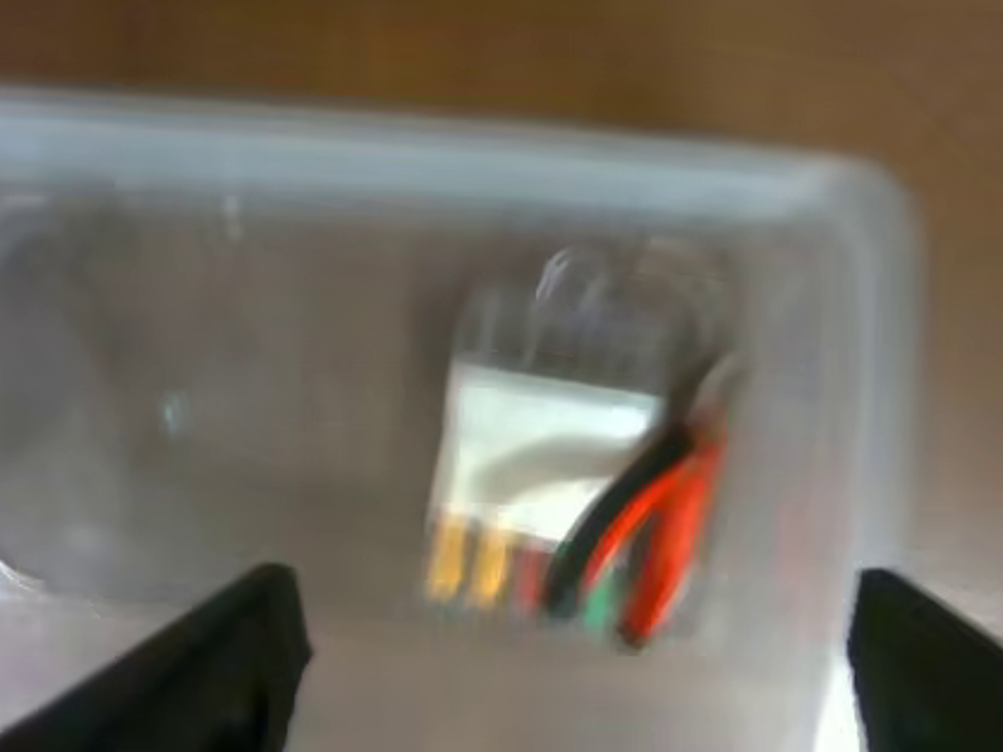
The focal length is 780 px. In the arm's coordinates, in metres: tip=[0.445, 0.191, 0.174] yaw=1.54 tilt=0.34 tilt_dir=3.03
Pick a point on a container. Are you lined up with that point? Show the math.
Container: at (140, 286)
Spot straight below the gripper: (555, 387)
Gap right in the image ≈ -0.148 m
Gap up in the image ≈ 0.028 m
Image right, in the arm's axes = (cos(yaw), sin(yaw)) = (cos(1.54), sin(1.54)) = (0.031, 1.000)
Image up, in the arm's axes = (-sin(yaw), cos(yaw)) = (-1.000, 0.031)
Move = gap right × image right + gap up × image up = -0.148 × (0.031, 1.000) + 0.028 × (-1.000, 0.031) = (-0.033, -0.147) m
Goal = tip + move = (0.445, 0.191) + (-0.033, -0.147) = (0.412, 0.044) m
Distance to move = √((-0.033)² + (-0.147)²) = 0.151 m
Lined up (within 0.02 m)? 0.151 ≥ 0.02, so no
